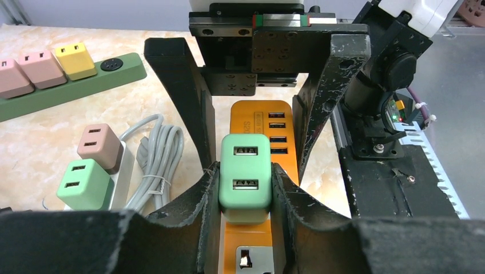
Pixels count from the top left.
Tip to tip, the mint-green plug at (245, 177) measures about 0.049 metres.
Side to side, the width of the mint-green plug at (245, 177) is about 0.025 metres.
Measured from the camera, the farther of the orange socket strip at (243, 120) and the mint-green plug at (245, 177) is the orange socket strip.
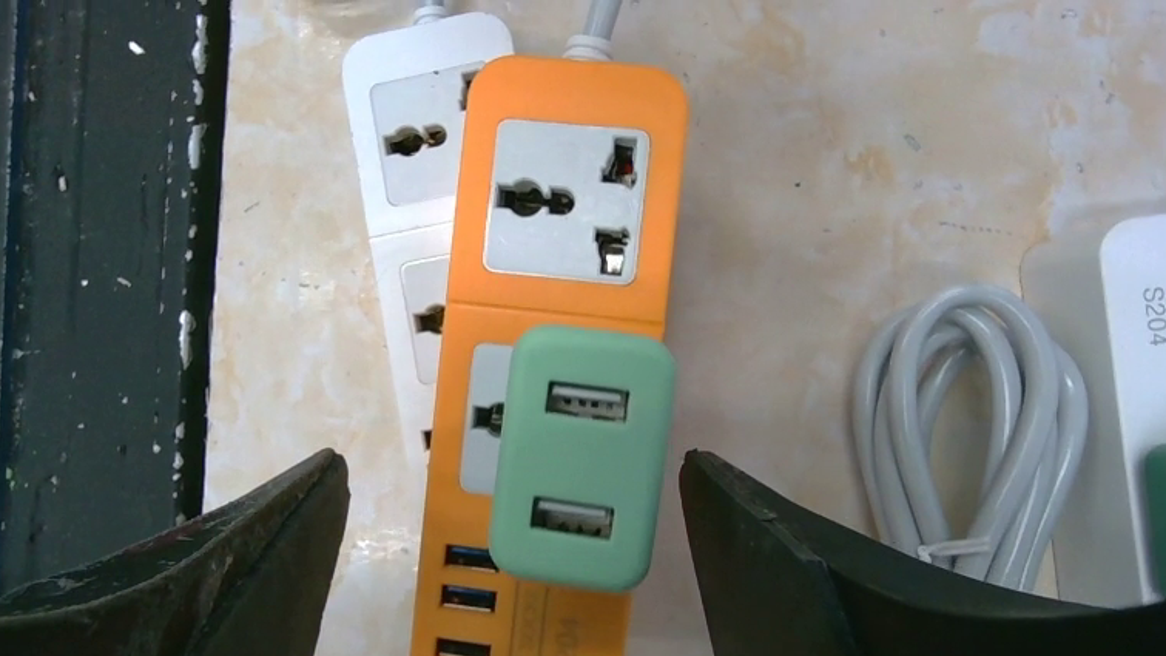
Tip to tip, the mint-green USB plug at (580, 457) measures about 0.038 metres.
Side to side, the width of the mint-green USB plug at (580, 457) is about 0.025 metres.
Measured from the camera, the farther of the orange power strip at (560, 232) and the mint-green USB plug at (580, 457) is the orange power strip.
